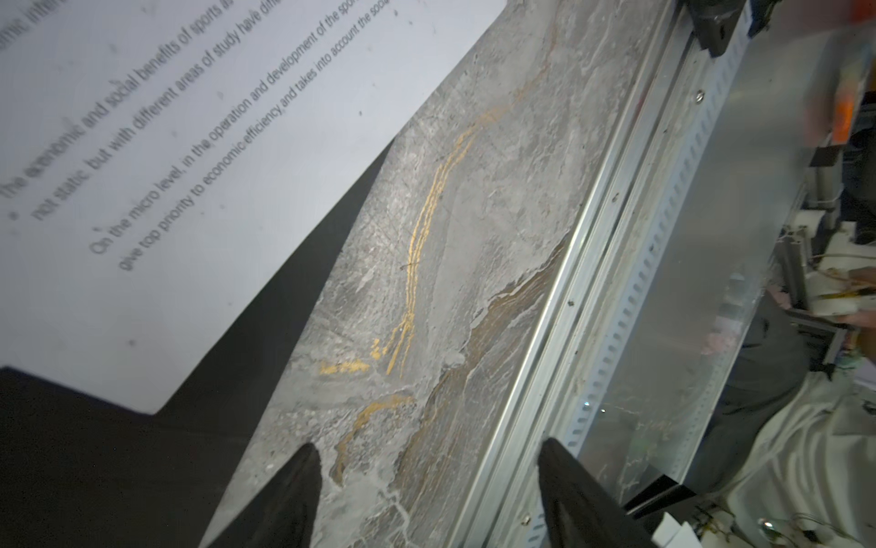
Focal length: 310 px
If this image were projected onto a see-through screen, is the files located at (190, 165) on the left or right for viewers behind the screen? right
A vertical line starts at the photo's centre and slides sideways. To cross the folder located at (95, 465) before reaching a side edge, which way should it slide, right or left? left
